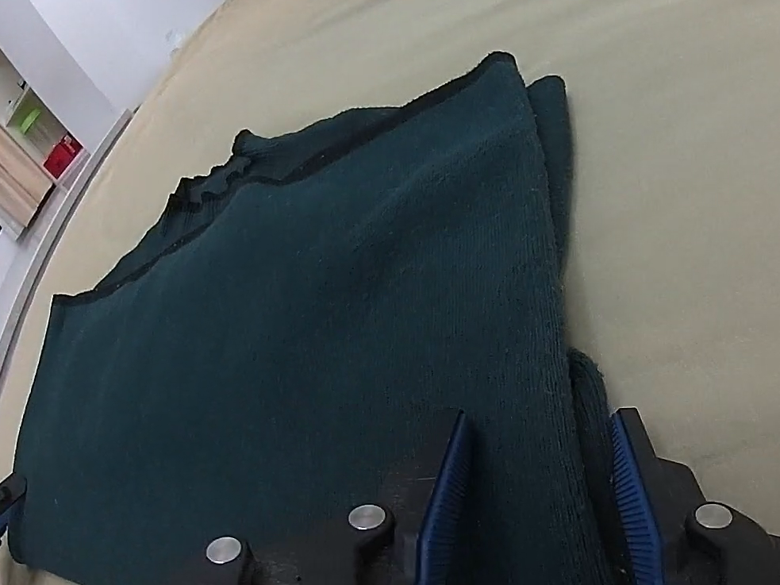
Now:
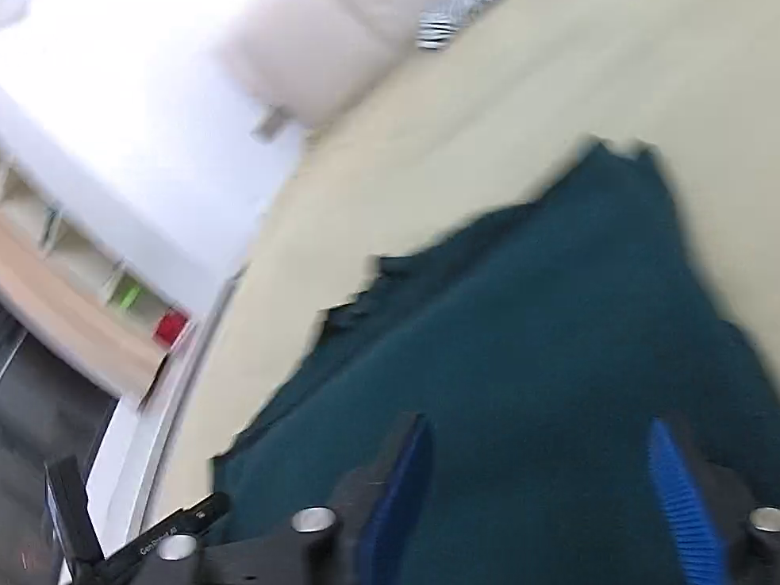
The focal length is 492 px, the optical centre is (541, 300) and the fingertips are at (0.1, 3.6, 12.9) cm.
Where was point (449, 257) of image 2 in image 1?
[305, 152]
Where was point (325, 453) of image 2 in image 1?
[147, 349]
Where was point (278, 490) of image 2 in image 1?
[101, 380]
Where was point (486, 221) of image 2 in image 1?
[353, 120]
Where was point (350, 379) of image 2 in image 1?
[180, 267]
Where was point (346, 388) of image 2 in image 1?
[175, 277]
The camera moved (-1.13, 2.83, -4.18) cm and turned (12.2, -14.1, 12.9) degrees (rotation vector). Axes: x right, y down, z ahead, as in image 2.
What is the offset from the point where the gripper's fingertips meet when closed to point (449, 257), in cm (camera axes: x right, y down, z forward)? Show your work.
In image 1: (305, 152)
Lens distortion: too large to triangulate
Estimated depth ≈ 32.8 cm
Right of the camera = (x - centre x) × depth / focal length = (449 - 541) × 32.8 / 492 = -6.1 cm
Down from the camera = (y - centre y) × depth / focal length = (257 - 300) × 32.8 / 492 = -2.9 cm
From the fingertips = (right, down, depth) - fingertips = (-6.1, -2.9, 32.8) - (0.1, 3.6, 12.9) = (-6.2, -6.5, 19.9) cm
Would the fingertips close on that exact spot? no
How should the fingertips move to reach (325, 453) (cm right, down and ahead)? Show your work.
In image 1: (147, 349)
Lens distortion: too large to triangulate
Estimated depth ≈ 28.1 cm
Right of the camera ≈ -13.7 cm
Down from the camera ≈ 9.7 cm
From the fingertips = (right, down, depth) - fingertips = (-13.7, 9.7, 28.1) - (0.1, 3.6, 12.9) = (-13.8, 6.1, 15.2) cm
Would the fingertips close on that exact spot? no
